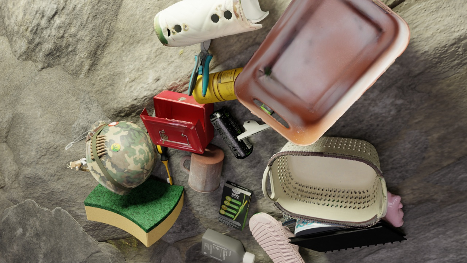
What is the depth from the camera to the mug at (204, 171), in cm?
91.5
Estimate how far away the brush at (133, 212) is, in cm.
102.4
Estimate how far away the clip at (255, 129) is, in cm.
81.6
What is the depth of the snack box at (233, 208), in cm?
98.4
